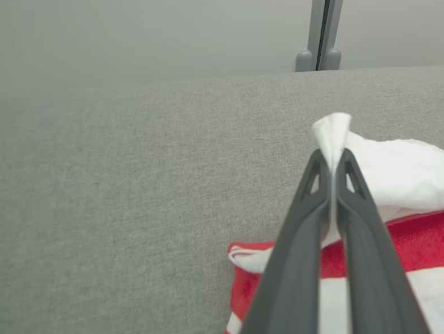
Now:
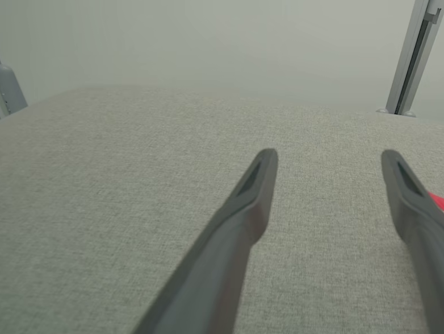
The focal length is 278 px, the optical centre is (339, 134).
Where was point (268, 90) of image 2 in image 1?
[156, 51]
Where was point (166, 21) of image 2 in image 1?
out of view
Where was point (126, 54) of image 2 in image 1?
out of view
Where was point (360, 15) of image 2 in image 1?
out of view
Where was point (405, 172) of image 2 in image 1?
on the gripper
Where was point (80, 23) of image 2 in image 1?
out of view
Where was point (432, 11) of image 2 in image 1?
out of view
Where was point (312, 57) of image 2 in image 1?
out of view
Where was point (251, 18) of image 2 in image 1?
out of view
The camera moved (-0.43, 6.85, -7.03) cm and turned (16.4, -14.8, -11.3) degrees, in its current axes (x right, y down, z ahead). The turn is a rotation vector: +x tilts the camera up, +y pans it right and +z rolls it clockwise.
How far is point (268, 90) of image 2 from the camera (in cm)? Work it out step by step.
Match in image 1: (156, 51)
Lens distortion: small
With the camera's turn undone = (156, 51) rotated by (-16.4, 14.8, 11.3) degrees = (261, 115)
Shift in y = 115 - 90 = 25 px
Pixels from centre = 115 - 134 = -19 px
Depth = (focal length * move down - pixels from centre * move ahead) / shift = (278 * 6.85 - (-19) * (-7.03)) / 25 = (1904.3 - 133.57) / 25 = 1770.73 / 25 = 70.8 cm
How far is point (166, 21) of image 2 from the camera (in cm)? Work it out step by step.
Match in image 1: out of view, so can't triangulate
Estimated depth: about 62.6 cm
